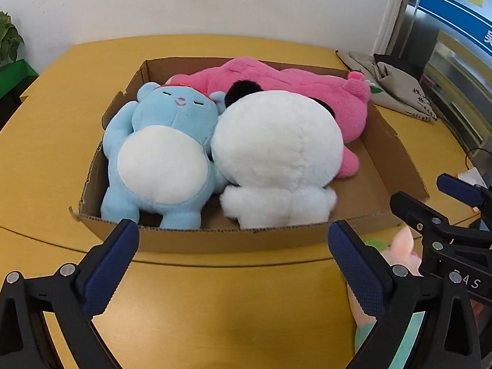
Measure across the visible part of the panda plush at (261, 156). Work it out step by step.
Real size ≈ 14.6 cm
Edges: (211, 149), (339, 168)
Apparent size = √((339 − 211)² + (168 − 149)²) = 129 px
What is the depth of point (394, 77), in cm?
52.4
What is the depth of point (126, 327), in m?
0.179
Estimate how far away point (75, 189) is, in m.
0.288
